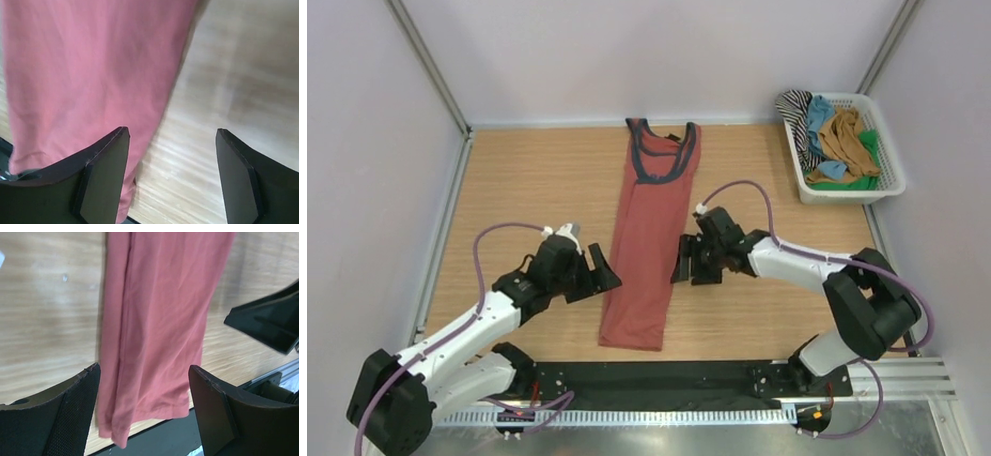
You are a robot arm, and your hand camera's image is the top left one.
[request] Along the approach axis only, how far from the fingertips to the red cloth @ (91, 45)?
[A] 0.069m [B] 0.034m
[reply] [A] 0.069m
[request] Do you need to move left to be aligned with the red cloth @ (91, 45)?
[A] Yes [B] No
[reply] [A] Yes
